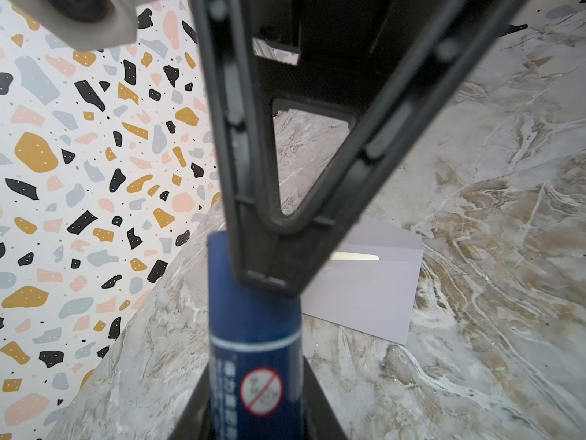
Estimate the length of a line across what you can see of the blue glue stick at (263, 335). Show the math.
Real size ~ 2.3 cm
Opposite edges: (209, 337), (302, 334)
Size in pixels = sqrt((302 - 209)**2 + (337 - 334)**2) = 93 px
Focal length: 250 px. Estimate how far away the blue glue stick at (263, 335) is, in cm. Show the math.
Depth = focal length * real size / size in pixels = 250 * 2.3 / 93 = 6.2 cm
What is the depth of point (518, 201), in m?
0.272
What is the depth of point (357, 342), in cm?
27.9
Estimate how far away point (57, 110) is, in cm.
47.0
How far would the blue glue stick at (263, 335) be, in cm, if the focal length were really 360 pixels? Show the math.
Depth = focal length * real size / size in pixels = 360 * 2.3 / 93 = 8.9 cm
